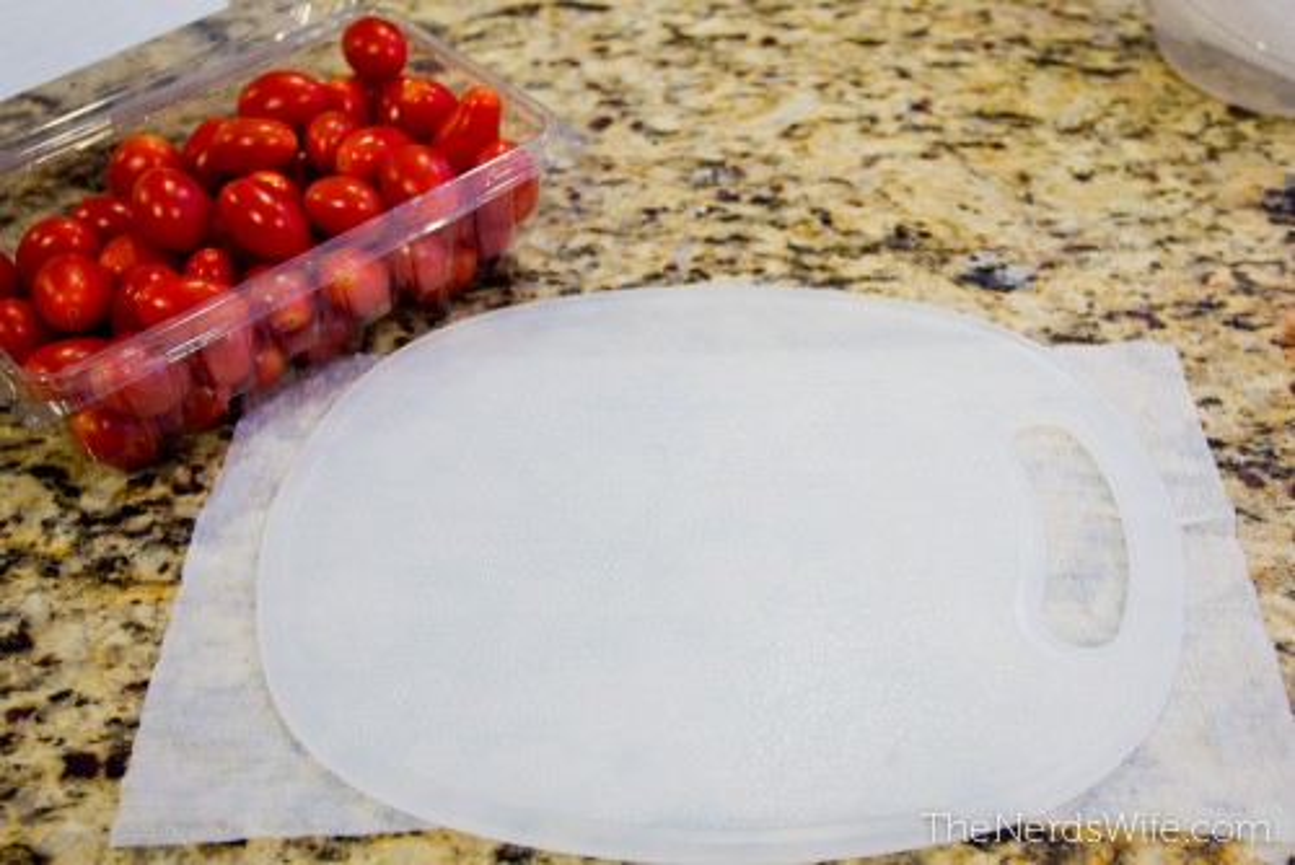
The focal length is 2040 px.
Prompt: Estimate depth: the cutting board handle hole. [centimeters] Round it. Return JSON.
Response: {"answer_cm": 63}

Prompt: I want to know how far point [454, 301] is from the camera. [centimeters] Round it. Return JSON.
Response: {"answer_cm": 71}

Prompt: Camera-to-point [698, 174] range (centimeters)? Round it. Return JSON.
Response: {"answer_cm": 76}

